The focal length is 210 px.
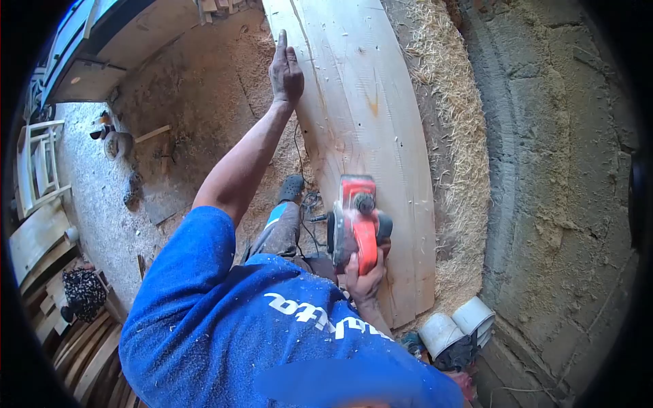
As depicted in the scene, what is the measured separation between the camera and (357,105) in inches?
17.53

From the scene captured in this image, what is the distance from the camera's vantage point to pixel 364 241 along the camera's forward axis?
397 millimetres

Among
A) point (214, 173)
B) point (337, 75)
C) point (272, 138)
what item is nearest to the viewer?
point (214, 173)

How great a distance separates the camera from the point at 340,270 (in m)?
0.499

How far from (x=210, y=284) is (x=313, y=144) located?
1.195 ft

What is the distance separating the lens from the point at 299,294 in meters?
0.278

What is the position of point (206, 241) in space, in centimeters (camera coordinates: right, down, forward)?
(-14.1, 4.8, 21.3)

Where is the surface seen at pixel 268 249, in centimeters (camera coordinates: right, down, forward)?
(-17.7, 14.8, 60.7)

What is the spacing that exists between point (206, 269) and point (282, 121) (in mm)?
296

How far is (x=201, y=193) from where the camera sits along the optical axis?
0.264 meters

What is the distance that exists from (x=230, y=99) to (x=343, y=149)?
1009mm

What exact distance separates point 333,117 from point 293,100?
10.8cm

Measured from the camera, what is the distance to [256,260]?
1.753 ft

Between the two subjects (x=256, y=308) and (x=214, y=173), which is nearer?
(x=256, y=308)

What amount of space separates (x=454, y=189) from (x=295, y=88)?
54.6cm

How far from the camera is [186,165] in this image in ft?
3.783

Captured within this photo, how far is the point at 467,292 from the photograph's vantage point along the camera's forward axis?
737 millimetres

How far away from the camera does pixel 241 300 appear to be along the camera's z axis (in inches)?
7.86

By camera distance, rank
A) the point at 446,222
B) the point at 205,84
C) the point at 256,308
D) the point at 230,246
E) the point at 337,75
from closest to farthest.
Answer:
the point at 256,308, the point at 230,246, the point at 337,75, the point at 446,222, the point at 205,84

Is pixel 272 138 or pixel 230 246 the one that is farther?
pixel 272 138

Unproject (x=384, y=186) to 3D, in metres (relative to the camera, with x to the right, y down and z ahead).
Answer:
(0.147, -0.035, 0.513)

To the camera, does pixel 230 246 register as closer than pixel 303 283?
Yes

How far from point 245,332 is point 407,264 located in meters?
0.556
